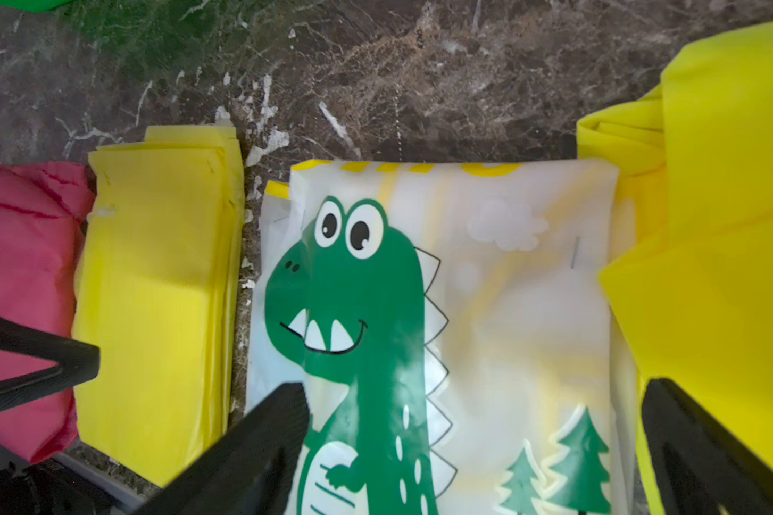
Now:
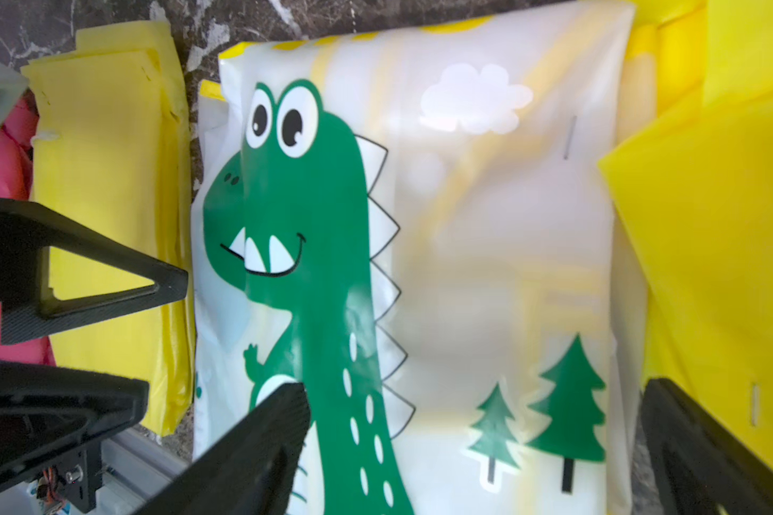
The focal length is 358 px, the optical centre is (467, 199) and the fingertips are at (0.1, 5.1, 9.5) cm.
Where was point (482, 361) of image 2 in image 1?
[512, 429]
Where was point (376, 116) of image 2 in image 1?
[431, 233]
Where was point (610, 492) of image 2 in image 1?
out of view
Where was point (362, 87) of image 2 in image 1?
[419, 210]
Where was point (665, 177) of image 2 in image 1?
[646, 287]
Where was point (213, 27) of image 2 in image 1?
[274, 133]
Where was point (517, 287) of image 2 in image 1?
[538, 370]
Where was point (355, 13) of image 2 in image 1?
[400, 135]
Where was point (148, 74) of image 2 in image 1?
[212, 168]
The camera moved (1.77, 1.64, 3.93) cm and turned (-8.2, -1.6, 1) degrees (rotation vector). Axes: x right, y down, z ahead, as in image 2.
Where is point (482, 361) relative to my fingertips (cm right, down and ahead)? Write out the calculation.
In image 1: (512, 429)
Lens distortion: small
Without the rotation = (512, 429) rotated by (8.2, 1.6, -1) degrees = (522, 362)
Disparity in x = 522 − 482 = 40 px
Pixels from centre = 522 − 467 = 55 px
Depth = (focal length × move right − pixels from centre × move ahead) / disparity = (358 × 1.77 − 55 × 3.93) / 40 = (633.66 − 216.15) / 40 = 417.51 / 40 = 10.4 cm
Right of the camera ≈ 0.4 cm
Down from the camera ≈ 4.4 cm
Offset = (right, down, depth) − fingertips = (0.4, 4.4, 10.4) − (0.1, 5.1, 9.5) = (0.3, -0.7, 0.9) cm
Between the fingers? maybe
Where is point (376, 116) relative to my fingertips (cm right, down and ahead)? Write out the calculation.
In image 1: (431, 233)
Lens distortion: small, but non-square pixels can throw off triangulation
Estimated depth ≈ 11.4 cm
Right of the camera = (x − centre x) × depth / focal length = (376 − 467) × 11.4 / 358 = -2.9 cm
Down from the camera = (y − centre y) × depth / focal length = (116 − 199) × 11.4 / 358 = -2.6 cm
Offset = (right, down, depth) − fingertips = (-2.9, -2.6, 11.4) − (0.1, 5.1, 9.5) = (-3.0, -7.7, 1.9) cm
Between the fingers? no
